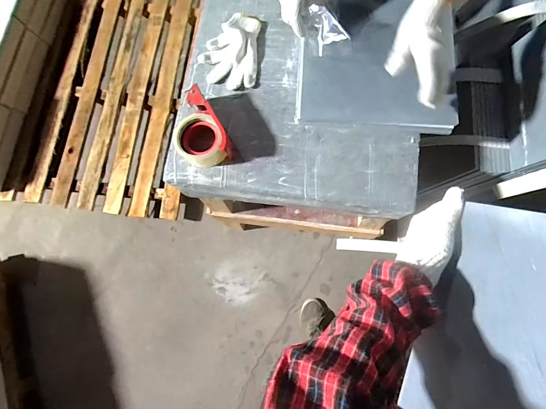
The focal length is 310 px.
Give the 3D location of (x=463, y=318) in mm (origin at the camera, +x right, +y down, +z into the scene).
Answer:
(228, 137, 346)

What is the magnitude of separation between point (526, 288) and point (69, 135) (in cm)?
137.9

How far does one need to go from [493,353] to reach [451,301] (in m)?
0.07

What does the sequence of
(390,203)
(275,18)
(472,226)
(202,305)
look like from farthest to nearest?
(202,305) > (275,18) > (390,203) > (472,226)

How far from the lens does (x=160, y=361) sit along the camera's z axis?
109.3 cm

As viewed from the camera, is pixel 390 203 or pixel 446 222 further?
pixel 390 203

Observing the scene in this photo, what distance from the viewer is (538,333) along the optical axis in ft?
0.90

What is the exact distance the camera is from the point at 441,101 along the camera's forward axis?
55.8 cm

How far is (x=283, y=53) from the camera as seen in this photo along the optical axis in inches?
25.94

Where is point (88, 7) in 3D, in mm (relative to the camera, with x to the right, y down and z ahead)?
(-754, -817, 1359)

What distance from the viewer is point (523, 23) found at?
77.3 cm

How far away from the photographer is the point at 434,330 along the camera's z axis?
38.0cm

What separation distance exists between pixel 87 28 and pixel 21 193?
695 mm

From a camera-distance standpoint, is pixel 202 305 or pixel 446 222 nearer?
pixel 446 222

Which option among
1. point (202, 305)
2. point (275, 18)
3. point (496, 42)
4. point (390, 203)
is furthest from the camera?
point (202, 305)

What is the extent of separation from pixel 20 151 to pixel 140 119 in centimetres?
41.2

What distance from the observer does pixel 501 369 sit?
0.973ft

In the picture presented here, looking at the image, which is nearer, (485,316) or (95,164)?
(485,316)

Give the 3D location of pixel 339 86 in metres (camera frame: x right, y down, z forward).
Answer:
(0.131, -0.227, 0.585)

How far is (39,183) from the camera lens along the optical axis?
117.2 centimetres

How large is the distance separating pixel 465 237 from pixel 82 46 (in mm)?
1478

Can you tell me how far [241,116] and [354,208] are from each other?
293 millimetres

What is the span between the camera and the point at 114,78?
126.2 cm
